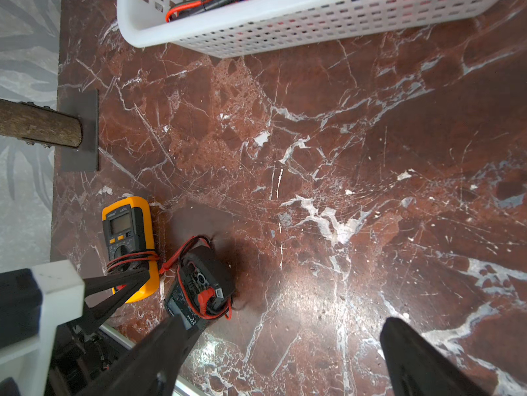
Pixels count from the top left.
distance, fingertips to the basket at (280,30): 22cm
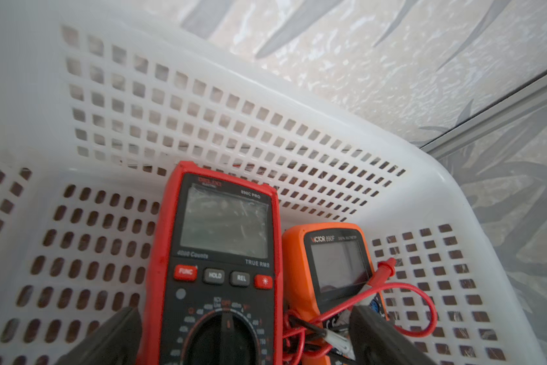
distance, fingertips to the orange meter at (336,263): 10cm
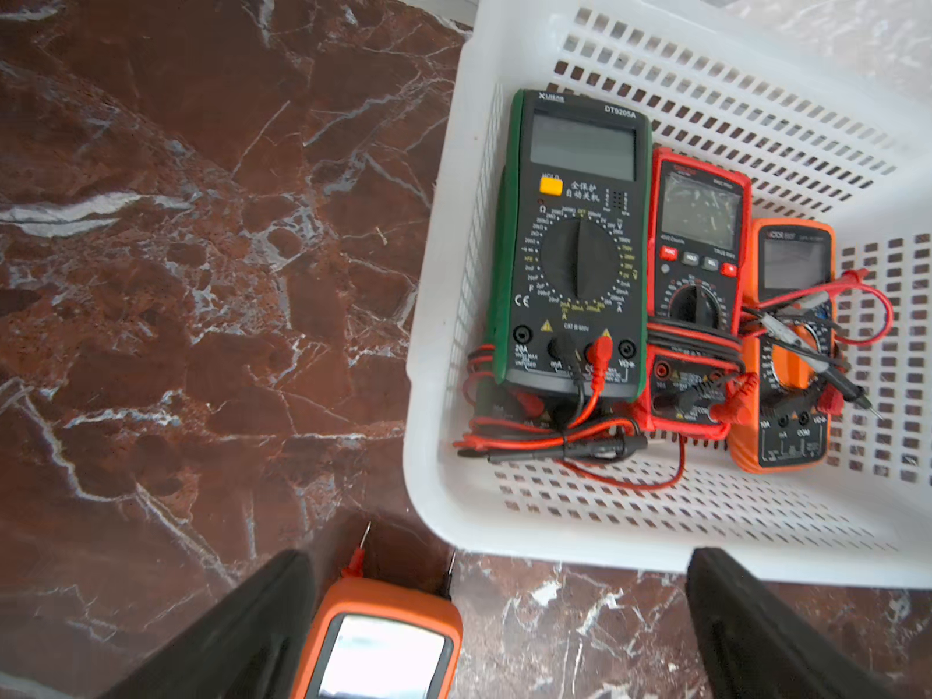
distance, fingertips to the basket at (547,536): 8cm
